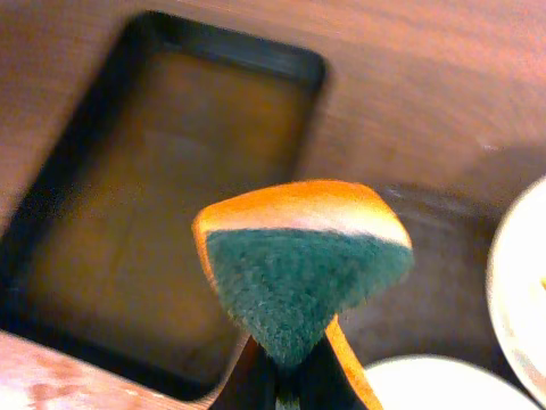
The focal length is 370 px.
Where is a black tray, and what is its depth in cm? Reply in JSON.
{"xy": [264, 73], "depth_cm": 34.0}
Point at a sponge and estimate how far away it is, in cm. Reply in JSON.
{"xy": [305, 246], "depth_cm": 6.7}
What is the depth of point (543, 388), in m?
0.24
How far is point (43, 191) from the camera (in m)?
0.28
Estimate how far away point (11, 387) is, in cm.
26.3
